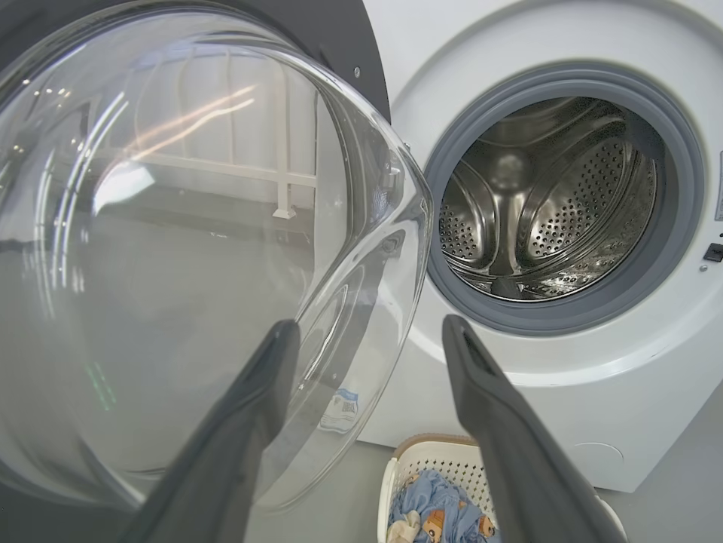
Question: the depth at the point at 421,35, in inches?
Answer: 13.3 in.

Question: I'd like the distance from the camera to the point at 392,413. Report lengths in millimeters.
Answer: 593 mm.

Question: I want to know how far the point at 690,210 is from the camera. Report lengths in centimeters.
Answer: 38.0 cm.

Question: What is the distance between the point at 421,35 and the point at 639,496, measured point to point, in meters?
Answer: 0.770 m.

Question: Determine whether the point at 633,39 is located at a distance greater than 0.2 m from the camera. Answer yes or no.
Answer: Yes.

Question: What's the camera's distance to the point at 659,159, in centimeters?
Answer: 37.7 cm.

